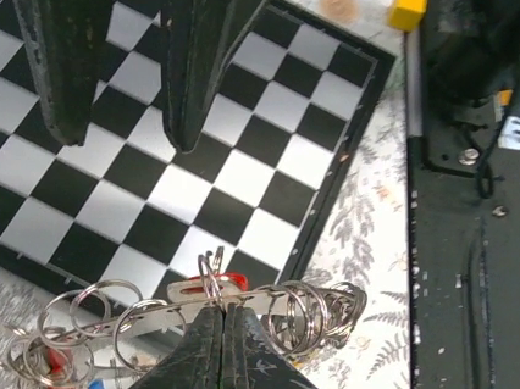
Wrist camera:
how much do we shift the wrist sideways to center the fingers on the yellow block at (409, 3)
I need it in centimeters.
right: 15.9
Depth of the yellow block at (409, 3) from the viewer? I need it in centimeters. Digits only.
48.0
